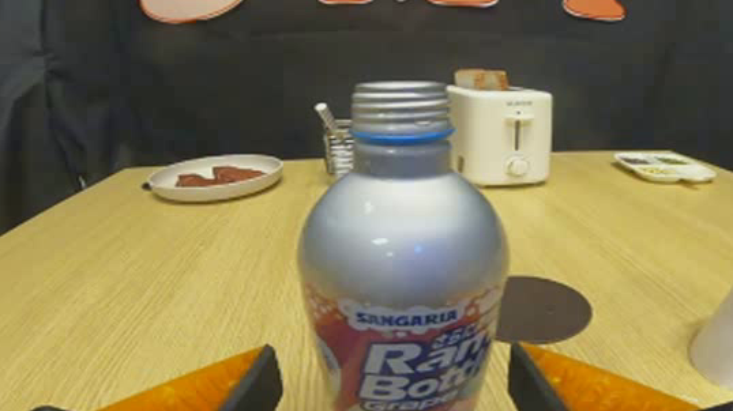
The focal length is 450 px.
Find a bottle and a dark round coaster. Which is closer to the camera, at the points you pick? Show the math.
Bottle: pixel (402, 279), depth ≈ 11.0 cm
Dark round coaster: pixel (545, 309), depth ≈ 24.3 cm
Depths: 11.0 < 24.3
Answer: bottle
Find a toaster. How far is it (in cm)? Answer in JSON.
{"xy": [500, 132], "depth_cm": 51.9}
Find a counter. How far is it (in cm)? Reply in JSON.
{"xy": [112, 293], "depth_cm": 28.4}
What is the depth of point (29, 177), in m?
0.722
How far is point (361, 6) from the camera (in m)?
0.702
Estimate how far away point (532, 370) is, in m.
0.121
